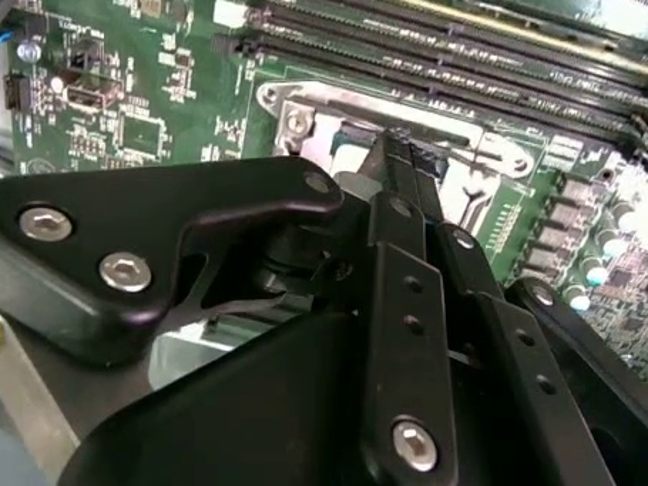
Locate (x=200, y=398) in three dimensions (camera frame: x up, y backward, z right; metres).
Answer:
(-0.018, -0.067, -0.014)

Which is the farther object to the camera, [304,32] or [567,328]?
[304,32]

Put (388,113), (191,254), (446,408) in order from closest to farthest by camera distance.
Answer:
(446,408) → (191,254) → (388,113)

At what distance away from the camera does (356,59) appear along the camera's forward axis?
0.186 meters

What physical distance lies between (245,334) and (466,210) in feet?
0.383

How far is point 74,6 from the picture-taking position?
192 mm

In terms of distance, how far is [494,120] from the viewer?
19.4 cm

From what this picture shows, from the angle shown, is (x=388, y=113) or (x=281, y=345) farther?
(x=388, y=113)

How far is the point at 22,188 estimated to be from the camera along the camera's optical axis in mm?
77

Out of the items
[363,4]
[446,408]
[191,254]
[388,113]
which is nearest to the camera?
[446,408]

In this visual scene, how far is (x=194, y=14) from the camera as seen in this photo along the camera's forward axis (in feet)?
0.618

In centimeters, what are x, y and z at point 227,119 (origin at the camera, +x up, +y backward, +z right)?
(4.6, -20.8, -3.5)

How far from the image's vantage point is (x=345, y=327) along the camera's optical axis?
0.087 m

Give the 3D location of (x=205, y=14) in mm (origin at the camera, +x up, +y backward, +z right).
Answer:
(77, -188, -40)

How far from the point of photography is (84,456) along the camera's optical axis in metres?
0.058

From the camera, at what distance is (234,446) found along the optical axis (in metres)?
0.064

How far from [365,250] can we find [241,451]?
0.153ft

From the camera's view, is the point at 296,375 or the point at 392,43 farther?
the point at 392,43

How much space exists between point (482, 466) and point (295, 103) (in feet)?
0.482

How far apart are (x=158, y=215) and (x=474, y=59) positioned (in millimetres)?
135

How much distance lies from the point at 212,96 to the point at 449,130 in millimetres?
86

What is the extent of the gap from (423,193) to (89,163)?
0.149 meters

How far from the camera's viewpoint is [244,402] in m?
0.069
